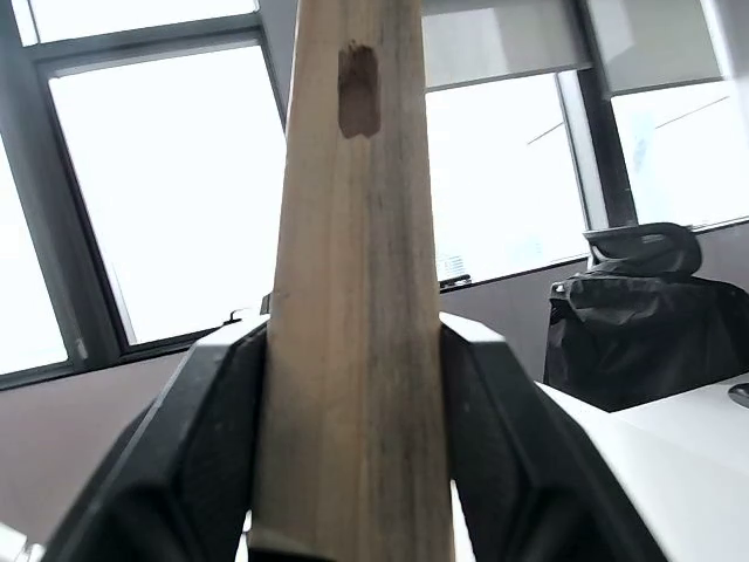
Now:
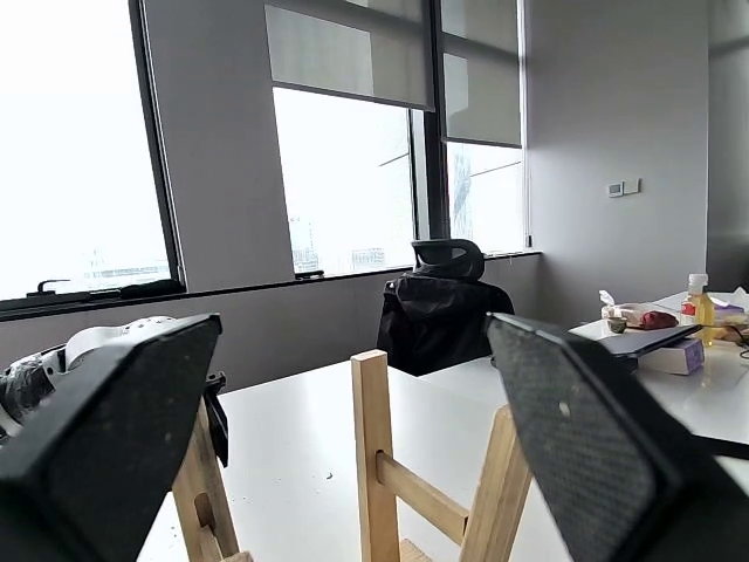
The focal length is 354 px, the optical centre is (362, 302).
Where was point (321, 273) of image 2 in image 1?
[467, 277]
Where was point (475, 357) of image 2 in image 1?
[701, 385]
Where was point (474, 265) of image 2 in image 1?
[685, 256]
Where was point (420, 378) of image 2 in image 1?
[617, 417]
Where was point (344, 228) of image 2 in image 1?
[489, 228]
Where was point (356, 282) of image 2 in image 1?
[511, 284]
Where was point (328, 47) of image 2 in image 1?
[451, 39]
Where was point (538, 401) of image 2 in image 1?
on the gripper
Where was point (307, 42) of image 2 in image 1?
[428, 43]
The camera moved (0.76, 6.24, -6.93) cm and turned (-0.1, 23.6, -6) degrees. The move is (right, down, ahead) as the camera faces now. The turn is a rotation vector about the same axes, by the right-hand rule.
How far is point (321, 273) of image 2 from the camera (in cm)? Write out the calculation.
In image 1: (467, 277)
Lens distortion: small
Without the rotation = (467, 277) rotated by (0.1, -23.6, 6) degrees = (320, 280)
Disparity in y = 280 - 273 = 7 px, too small to triangulate
Depth ≈ 181.2 cm
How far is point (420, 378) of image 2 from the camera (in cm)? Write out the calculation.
In image 1: (617, 417)
Lens distortion: small
Without the rotation = (617, 417) rotated by (0.1, -23.6, 6) degrees = (428, 412)
Disparity in y = 412 - 378 = 34 px
Pixels from centre = 412 - 302 = 110 px
Depth = (focal length · move down - pixels from centre · move ahead) / disparity = (354 · 6.24 - 110 · (-6.93)) / 34 = (2208.96 - (-762.3)) / 34 = 2971.26 / 34 = 87.4 cm
